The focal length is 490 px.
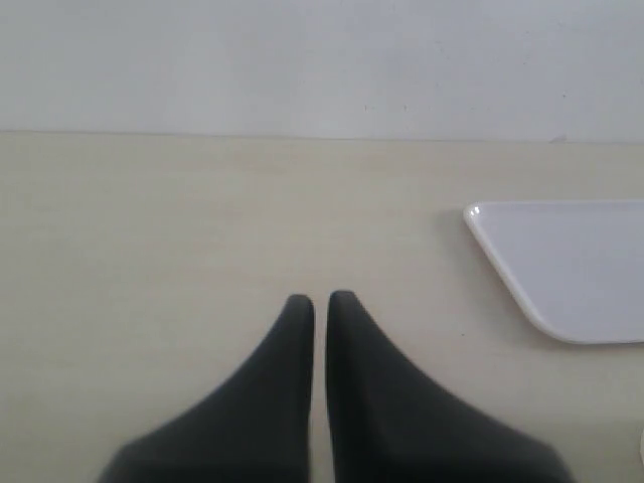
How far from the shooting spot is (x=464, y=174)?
0.596 meters

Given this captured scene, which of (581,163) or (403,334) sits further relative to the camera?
(581,163)

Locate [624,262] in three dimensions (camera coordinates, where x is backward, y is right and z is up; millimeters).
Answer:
(-449, 273, -39)

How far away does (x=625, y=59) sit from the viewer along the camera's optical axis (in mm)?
635

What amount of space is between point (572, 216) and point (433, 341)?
25.2 cm

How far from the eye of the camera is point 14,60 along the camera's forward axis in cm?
61.9

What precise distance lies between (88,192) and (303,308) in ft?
1.603

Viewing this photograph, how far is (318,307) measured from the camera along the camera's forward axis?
1.274 feet

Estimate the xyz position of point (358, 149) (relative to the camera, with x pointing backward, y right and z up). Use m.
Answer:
(-0.654, 0.051, 0.092)

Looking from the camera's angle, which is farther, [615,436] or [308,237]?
[308,237]

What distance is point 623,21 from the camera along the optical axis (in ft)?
2.003

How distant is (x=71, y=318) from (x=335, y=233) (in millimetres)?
234

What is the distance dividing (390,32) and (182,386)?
479 mm

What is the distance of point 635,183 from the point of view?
58.9 centimetres

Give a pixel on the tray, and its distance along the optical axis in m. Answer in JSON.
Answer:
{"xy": [573, 267], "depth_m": 0.440}

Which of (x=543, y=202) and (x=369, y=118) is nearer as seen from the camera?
(x=543, y=202)

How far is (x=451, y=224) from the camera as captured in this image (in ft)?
1.631

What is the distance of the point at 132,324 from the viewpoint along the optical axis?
367 mm
